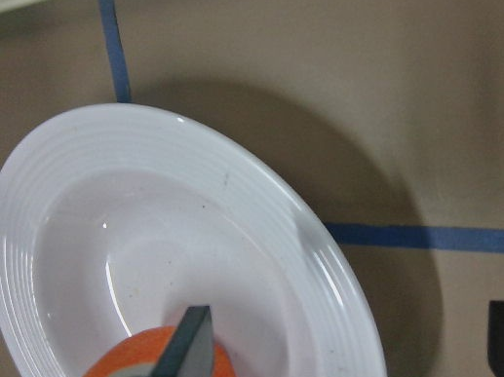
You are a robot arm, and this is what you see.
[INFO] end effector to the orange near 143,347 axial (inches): 1.5
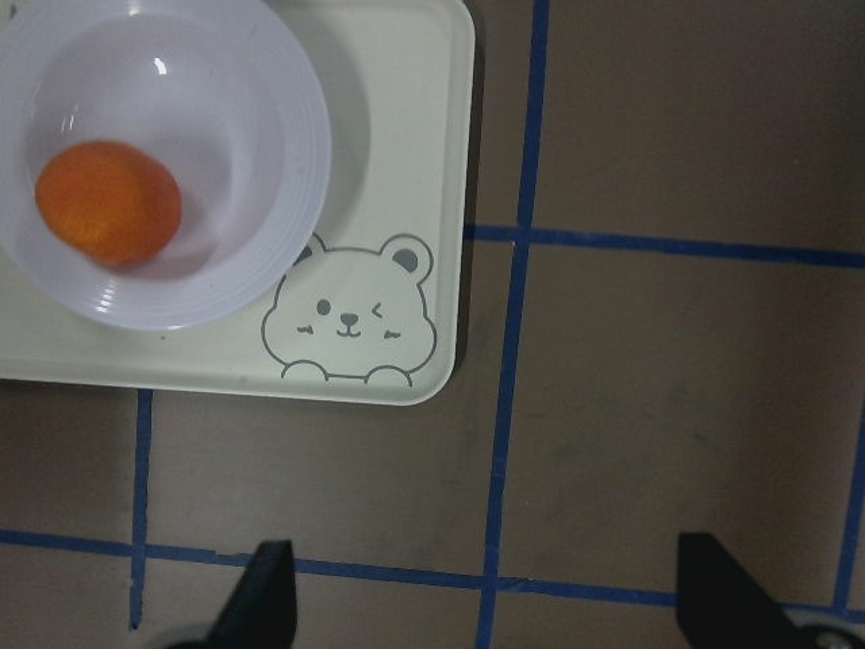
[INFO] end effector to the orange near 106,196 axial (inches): 8.1
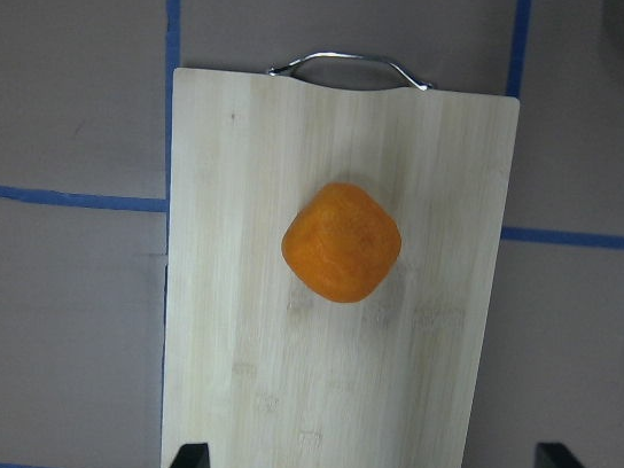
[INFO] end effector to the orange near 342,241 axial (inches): 6.5
